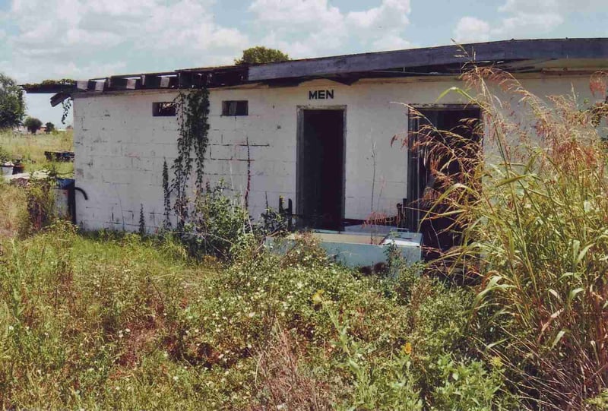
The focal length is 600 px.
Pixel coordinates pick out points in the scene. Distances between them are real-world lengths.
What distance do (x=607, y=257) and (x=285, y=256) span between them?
12.1 feet

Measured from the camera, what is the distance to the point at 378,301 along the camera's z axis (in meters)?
5.43

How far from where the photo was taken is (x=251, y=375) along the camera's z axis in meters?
4.25

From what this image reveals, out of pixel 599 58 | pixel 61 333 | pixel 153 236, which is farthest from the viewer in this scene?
pixel 153 236

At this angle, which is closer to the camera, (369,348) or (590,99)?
(369,348)

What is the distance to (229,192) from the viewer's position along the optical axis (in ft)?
32.9

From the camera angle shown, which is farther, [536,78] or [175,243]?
[175,243]

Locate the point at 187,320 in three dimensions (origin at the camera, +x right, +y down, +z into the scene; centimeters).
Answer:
(-100, 99, 511)

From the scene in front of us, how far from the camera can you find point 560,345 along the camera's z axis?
359 centimetres

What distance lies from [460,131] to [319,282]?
708cm

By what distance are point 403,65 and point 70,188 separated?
747cm

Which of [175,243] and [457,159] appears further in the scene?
[175,243]

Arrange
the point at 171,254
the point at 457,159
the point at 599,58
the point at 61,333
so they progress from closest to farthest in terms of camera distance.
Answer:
1. the point at 457,159
2. the point at 61,333
3. the point at 599,58
4. the point at 171,254

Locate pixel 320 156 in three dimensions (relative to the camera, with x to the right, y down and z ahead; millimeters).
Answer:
(275, -818, 10078)

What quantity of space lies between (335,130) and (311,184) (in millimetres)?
1175

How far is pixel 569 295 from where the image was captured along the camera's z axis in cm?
324

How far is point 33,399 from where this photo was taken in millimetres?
4148

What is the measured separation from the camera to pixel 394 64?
24.6 ft

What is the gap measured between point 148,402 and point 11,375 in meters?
1.01

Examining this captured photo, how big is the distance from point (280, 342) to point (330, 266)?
8.42 feet

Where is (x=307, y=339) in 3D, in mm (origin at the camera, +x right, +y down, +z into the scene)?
(29, 1118, 5008)

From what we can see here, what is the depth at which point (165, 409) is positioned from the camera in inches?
160

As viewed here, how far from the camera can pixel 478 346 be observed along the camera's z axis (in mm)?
3879
